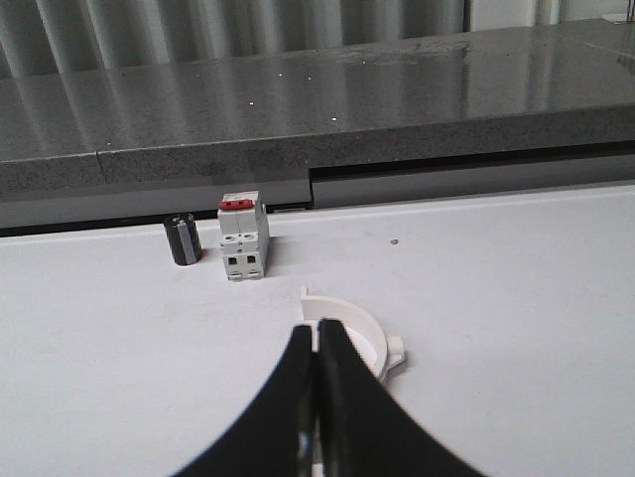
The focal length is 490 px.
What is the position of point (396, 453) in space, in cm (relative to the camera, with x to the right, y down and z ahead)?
(1.1, 3.0, 6.4)

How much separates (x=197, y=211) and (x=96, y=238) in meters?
0.119

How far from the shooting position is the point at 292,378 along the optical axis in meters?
0.087

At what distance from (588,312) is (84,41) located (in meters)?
1.122

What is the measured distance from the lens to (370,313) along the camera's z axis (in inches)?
15.90

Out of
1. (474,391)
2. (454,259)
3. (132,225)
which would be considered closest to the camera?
(474,391)

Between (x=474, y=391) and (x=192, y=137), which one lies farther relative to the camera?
(x=192, y=137)

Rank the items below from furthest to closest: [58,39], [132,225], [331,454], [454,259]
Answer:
[58,39] → [132,225] → [454,259] → [331,454]

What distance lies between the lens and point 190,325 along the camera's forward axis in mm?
415

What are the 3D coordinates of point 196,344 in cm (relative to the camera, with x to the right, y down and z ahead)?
(-9.4, 9.4, 39.2)

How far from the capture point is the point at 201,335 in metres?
0.401

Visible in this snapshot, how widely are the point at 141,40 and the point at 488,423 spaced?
3.509ft

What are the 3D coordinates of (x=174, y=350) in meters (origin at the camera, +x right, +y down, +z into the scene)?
(-0.111, 0.098, 0.389)

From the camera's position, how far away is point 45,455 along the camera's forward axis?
31.4cm

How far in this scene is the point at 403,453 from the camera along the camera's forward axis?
64 millimetres

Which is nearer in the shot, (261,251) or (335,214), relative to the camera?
(261,251)

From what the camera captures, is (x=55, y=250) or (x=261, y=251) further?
(x=55, y=250)

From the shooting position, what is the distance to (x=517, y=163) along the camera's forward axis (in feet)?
1.822

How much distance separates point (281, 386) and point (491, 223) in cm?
46.8

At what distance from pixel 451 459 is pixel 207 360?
1.102ft

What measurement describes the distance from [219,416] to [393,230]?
0.273 metres

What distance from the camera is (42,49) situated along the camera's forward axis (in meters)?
1.115

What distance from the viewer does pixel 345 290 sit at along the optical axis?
43.4cm
